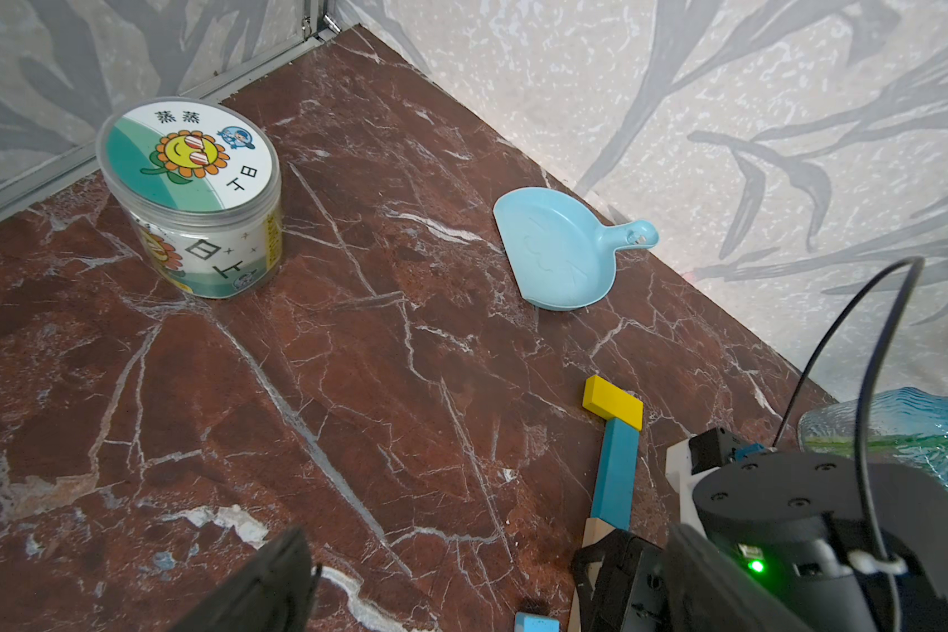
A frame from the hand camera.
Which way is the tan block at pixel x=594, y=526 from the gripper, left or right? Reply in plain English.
With the gripper as reference, the tan block at pixel x=594, y=526 sits to the right.
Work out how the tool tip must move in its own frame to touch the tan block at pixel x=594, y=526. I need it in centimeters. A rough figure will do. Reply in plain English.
The TCP reaches the tan block at pixel x=594, y=526 after a tool-frame translation of 9 cm to the right, 18 cm down and 15 cm forward.
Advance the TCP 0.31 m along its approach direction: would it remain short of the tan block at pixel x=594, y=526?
no
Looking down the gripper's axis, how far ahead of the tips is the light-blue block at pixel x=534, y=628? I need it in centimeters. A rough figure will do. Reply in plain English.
Counting only the direction the gripper points, the light-blue block at pixel x=534, y=628 is ahead of the jaw tips by 8 cm.
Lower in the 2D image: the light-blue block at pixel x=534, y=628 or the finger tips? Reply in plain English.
The light-blue block at pixel x=534, y=628 is lower in the 2D image.
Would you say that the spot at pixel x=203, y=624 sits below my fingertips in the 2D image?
Yes.
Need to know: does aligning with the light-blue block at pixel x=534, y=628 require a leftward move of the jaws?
no
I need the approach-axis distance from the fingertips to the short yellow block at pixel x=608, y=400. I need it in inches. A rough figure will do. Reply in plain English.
The gripper's remaining advance to be level with the short yellow block at pixel x=608, y=400 is 9 in.
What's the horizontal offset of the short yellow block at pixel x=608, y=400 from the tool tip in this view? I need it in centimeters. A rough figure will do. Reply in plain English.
The lateral move that lines the hand up with the short yellow block at pixel x=608, y=400 is 12 cm to the right.
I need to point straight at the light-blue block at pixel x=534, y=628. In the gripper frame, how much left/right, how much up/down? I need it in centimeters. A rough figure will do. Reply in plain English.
The sideways and vertical offset from the gripper's axis to the light-blue block at pixel x=534, y=628 is 3 cm to the right and 20 cm down.
